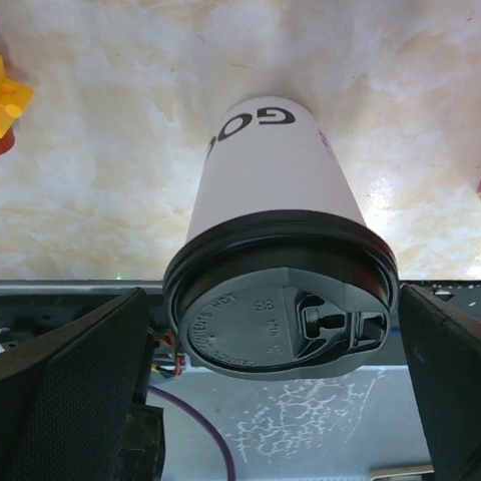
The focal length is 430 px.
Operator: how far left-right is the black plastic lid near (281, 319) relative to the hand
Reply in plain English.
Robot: For the fingers to line up with the black plastic lid near (281, 319), the hand should shift 0.3 cm to the right.
